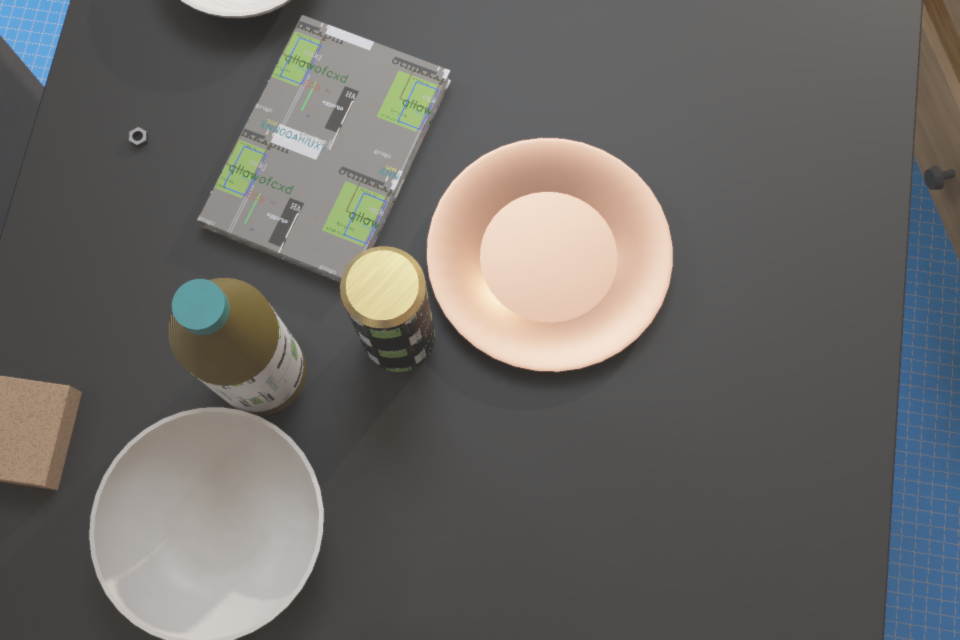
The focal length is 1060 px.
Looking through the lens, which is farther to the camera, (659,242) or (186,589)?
(659,242)

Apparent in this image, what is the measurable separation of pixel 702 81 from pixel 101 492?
0.539 metres

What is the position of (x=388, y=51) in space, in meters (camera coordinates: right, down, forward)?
(-0.071, -0.209, 0.827)

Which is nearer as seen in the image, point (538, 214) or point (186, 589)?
point (186, 589)

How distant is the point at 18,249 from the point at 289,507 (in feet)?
0.951

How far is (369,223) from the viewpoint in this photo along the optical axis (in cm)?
79.0

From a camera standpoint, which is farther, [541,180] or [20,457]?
[541,180]

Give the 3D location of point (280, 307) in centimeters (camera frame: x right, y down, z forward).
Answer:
(-14.8, -0.9, 79.1)

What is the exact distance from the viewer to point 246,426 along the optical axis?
2.415ft

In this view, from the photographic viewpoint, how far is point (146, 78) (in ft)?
2.757

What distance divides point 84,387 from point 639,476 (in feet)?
1.335

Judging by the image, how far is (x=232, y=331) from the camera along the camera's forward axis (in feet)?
2.060

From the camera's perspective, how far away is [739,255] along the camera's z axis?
31.49 inches

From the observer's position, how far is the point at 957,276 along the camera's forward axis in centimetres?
154.7

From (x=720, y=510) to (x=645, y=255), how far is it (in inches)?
7.55

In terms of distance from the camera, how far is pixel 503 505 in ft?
2.468

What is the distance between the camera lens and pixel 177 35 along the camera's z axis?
0.850m
